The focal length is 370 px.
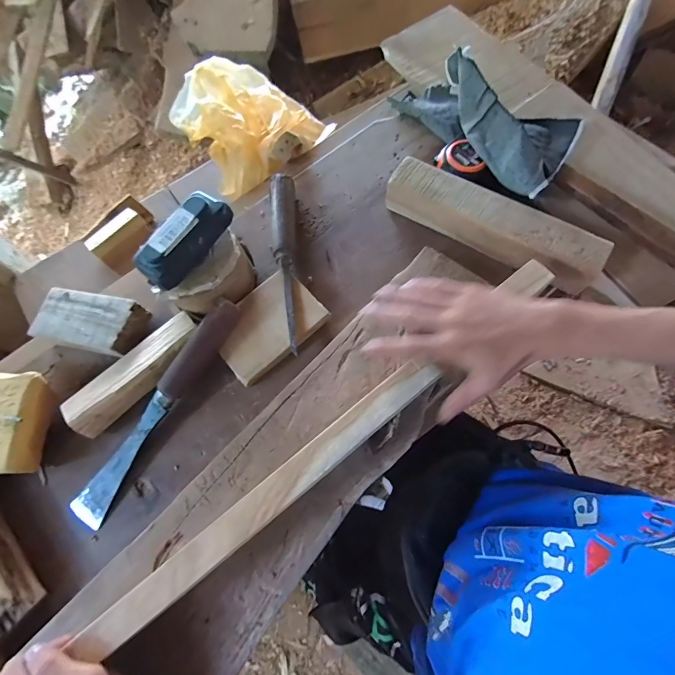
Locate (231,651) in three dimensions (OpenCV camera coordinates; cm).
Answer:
(-9.0, 26.4, 30.9)

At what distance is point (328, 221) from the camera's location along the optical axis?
47.3 cm

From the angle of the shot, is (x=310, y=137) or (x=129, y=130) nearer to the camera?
(x=310, y=137)

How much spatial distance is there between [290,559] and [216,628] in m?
0.08

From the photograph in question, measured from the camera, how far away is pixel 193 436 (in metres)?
0.40

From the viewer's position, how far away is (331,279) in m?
0.44

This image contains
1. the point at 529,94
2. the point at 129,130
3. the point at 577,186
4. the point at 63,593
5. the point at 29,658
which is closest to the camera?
the point at 29,658

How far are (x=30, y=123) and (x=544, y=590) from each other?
2.46 meters

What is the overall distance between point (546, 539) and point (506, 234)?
0.955ft

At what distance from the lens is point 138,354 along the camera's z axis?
40.1cm

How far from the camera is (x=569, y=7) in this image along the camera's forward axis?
1410 millimetres

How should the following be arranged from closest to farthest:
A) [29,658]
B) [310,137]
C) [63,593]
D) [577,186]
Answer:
[29,658] → [63,593] → [577,186] → [310,137]

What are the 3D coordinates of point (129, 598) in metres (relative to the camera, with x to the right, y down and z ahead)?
(-0.163, 0.204, 0.286)

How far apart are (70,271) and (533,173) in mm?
687

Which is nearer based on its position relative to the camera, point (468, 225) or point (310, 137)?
point (468, 225)

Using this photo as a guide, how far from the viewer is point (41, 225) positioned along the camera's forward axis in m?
2.17

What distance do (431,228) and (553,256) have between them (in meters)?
0.14

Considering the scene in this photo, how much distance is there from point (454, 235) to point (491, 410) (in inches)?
31.80

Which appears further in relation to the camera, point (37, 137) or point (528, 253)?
point (37, 137)

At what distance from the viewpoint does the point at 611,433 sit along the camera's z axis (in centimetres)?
103.7

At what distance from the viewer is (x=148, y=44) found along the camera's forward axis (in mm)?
1677

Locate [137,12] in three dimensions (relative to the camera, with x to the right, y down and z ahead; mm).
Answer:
(-874, -1423, 1600)

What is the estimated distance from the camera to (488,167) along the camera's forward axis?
16.63 inches
